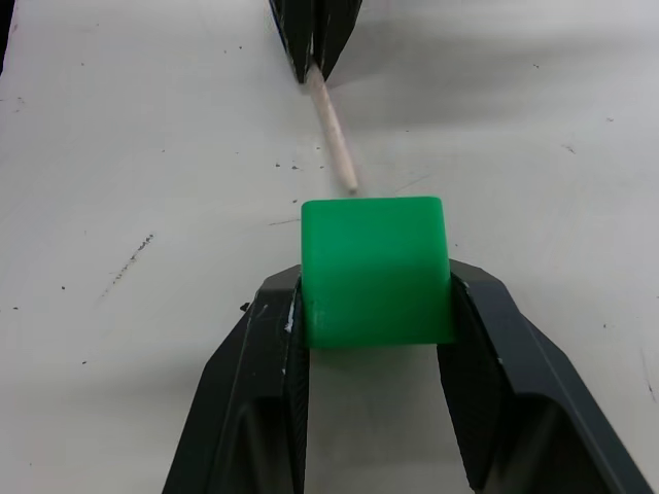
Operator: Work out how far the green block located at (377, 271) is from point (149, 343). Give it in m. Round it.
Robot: 0.06 m or so.
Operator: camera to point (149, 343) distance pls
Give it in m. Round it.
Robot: Estimated at 0.10 m.
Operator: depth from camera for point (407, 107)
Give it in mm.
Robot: I'd estimate 121 mm.
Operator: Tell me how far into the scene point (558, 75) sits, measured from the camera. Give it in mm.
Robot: It's 127 mm away.
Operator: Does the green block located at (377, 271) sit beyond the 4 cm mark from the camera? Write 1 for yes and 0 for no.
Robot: 1
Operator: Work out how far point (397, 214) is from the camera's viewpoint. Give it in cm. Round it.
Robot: Approximately 8 cm.
